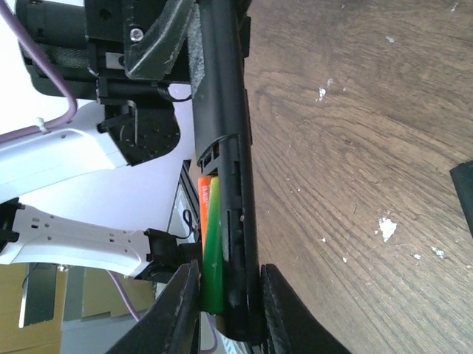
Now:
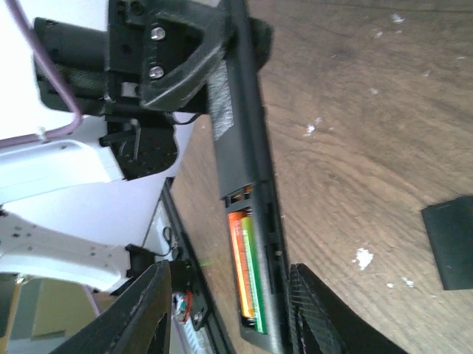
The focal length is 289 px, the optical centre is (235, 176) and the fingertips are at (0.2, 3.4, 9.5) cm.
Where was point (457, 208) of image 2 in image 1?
out of view
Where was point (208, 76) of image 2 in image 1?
[186, 28]
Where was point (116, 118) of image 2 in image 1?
[112, 101]
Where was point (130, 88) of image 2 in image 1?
[114, 59]
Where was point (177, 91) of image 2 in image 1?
[157, 51]
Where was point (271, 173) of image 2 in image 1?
[243, 127]
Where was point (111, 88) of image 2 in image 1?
[93, 59]
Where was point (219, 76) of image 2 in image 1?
[194, 25]
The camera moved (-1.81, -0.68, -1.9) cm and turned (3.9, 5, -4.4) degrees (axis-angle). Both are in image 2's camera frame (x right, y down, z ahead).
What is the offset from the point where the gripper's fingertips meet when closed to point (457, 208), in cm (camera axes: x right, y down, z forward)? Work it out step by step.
Match in image 1: out of view, so can't triangulate
Estimated depth: about 21.0 cm
Right of the camera: about 16.3 cm
Down from the camera: about 2.3 cm
Offset = (right, down, depth) - fingertips = (16.3, 2.3, 21.0) - (0.2, 3.4, 9.5) = (16.1, -1.1, 11.5) cm
Between the fingers? no
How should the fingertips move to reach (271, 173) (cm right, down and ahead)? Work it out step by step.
Match in image 1: (243, 127)
Lens distortion: small
Corrected for the turn = (243, 127) rotated by (-3.9, -5, 4.4) degrees = (221, 147)
Disparity in x = 221 - 271 = -50 px
Pixels from centre = 221 - 235 = -14 px
Depth = (focal length * move right - pixels from centre * move ahead) / disparity = (289 * (-1.81) - (-14) * (-1.9)) / (-50) = (-523.09 - 26.6) / (-50) = -549.69 / (-50) = 11.0 cm
Right of the camera = (x - centre x) * depth / focal length = (271 - 235) * 11.0 / 289 = 1.4 cm
Down from the camera = (y - centre y) * depth / focal length = (173 - 176) * 11.0 / 289 = -0.1 cm
Offset = (right, down, depth) - fingertips = (1.4, -0.1, 11.0) - (0.2, 3.4, 9.5) = (1.2, -3.5, 1.5) cm
Between the fingers? no
